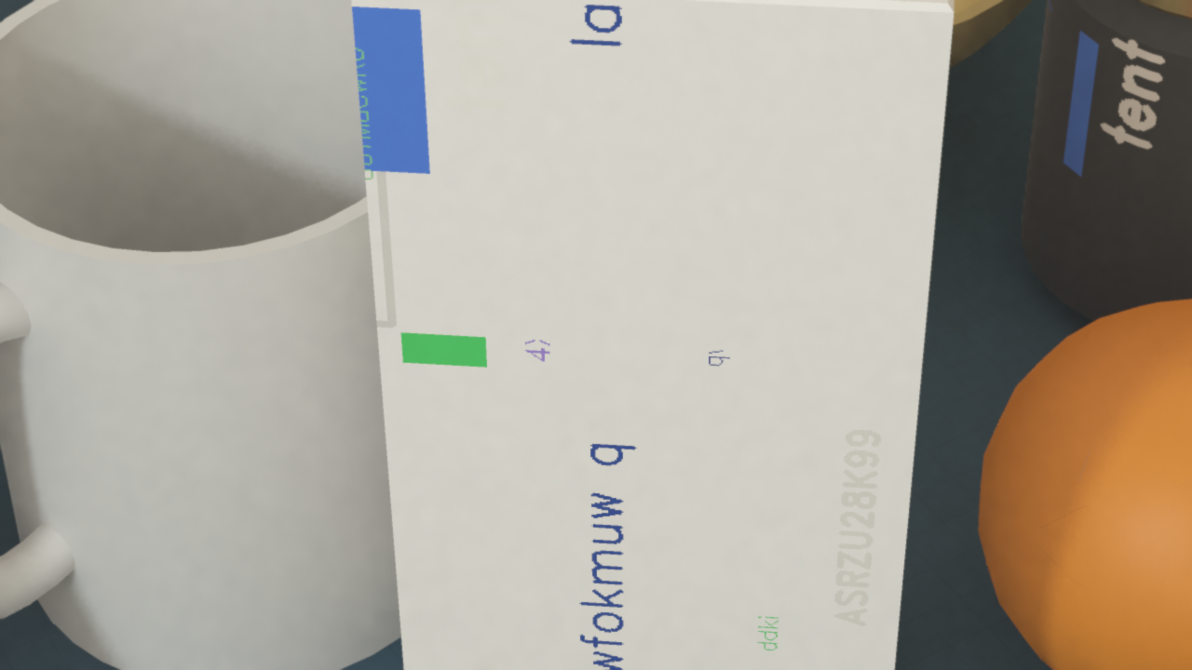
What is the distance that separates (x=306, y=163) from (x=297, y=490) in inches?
3.05

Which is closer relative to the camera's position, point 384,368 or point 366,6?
point 366,6

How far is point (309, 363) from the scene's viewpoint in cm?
47.1

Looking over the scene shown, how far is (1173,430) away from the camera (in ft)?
1.542

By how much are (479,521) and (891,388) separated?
6.6cm

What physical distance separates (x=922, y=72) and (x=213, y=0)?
7.54 inches

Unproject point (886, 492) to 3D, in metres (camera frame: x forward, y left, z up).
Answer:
(0.411, -0.041, -0.022)

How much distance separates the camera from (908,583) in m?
0.535

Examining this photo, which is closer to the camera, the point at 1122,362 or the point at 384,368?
the point at 384,368

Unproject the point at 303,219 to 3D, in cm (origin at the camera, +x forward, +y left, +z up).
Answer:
(54.9, 5.6, 2.2)

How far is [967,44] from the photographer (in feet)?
1.950

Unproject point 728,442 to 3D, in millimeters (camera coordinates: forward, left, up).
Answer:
(407, -19, -15)

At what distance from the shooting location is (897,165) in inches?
14.64

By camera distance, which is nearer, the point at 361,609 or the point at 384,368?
the point at 384,368

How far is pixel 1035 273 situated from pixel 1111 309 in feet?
0.071

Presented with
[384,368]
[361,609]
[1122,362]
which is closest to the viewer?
[384,368]

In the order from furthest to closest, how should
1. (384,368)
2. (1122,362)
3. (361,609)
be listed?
(361,609) → (1122,362) → (384,368)

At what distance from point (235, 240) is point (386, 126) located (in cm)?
18.4

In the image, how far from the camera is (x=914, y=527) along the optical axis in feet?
1.792

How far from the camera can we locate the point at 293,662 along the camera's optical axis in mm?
515

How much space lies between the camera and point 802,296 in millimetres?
388

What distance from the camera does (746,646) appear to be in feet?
1.428

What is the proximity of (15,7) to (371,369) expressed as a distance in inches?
9.14
